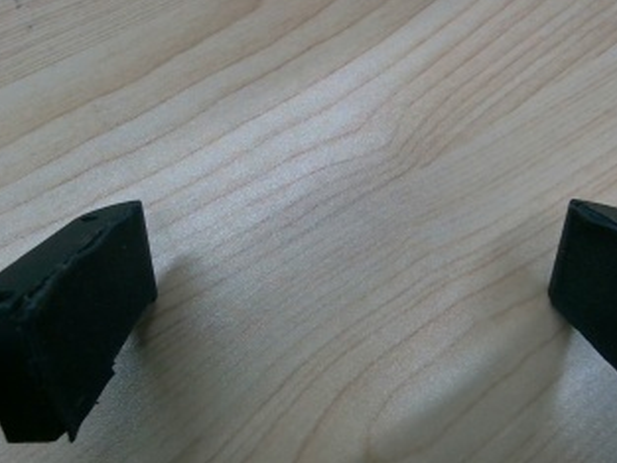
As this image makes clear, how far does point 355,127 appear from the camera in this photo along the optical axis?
4.58 inches

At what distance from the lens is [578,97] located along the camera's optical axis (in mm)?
119

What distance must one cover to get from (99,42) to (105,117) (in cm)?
2.8

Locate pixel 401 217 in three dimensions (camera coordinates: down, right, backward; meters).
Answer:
(-0.003, 0.023, -0.106)

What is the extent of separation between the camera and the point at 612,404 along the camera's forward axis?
0.291ft

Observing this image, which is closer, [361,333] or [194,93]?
[361,333]

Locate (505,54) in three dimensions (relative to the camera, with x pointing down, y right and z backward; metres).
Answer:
(-0.053, 0.059, -0.126)

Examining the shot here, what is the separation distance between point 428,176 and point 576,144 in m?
0.04

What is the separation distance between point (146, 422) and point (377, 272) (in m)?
0.06

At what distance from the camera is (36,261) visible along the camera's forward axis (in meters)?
0.07

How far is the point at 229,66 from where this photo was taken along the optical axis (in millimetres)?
125

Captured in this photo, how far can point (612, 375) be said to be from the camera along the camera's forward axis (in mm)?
91

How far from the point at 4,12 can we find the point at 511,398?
177 mm

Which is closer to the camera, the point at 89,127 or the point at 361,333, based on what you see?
the point at 361,333

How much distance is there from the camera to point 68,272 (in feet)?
0.21

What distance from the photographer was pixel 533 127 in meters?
0.12

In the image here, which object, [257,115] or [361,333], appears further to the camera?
[257,115]

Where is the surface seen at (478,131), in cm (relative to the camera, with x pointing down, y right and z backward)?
(-2.8, 4.6, -11.5)

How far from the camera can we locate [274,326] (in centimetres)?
9.7

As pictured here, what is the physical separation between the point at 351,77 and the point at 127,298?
0.278 ft

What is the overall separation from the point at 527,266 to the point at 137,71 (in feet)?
0.39
